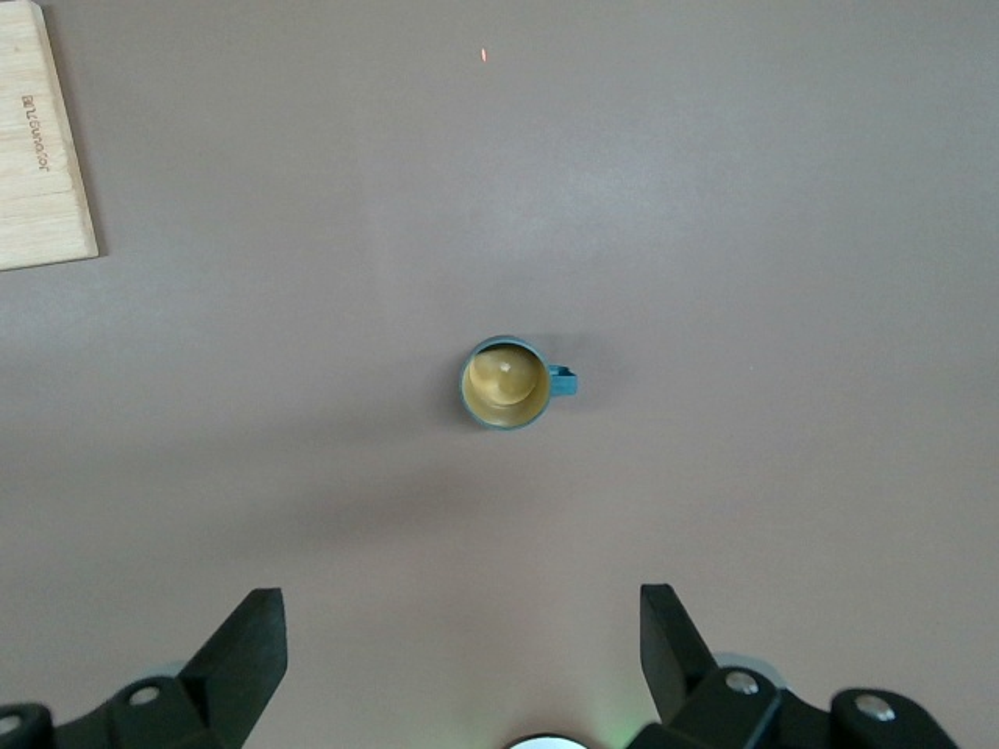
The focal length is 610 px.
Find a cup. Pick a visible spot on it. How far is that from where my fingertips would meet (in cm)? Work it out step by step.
Where the fingertips would meet: pixel (463, 596), depth ≈ 16.4 cm
Cup: pixel (508, 381), depth ≈ 61.9 cm
Ahead = object depth − fingertip depth = 61.9 − 16.4 = 45.5 cm
Right of the fingertips ≈ 1.6 cm
Down from the fingertips ≈ -5.5 cm
Total distance = √(ahead² + right² + down²) = √(45.5² + 1.6² + (-5.5)²) = 45.9 cm
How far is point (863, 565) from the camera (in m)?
0.656
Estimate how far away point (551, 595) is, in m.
0.663
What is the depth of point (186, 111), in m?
0.593
